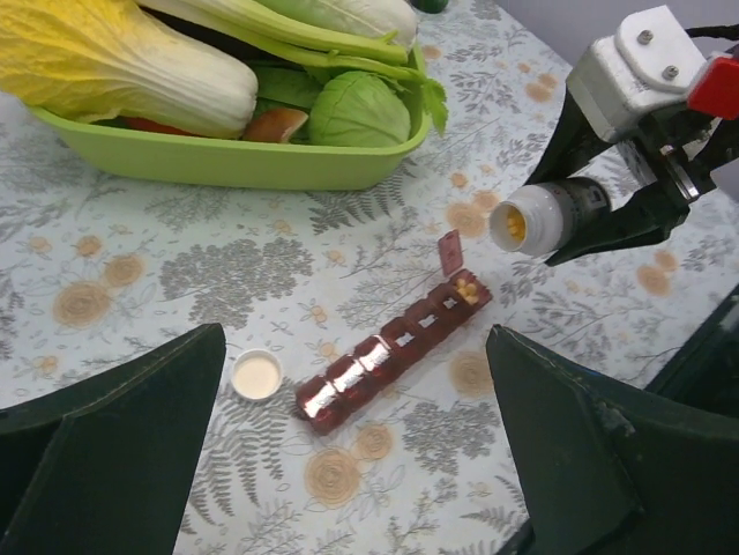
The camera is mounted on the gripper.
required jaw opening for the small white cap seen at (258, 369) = 1.5 inches
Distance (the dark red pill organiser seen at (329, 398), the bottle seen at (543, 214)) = 7.8 inches
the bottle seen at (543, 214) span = 3.3 inches
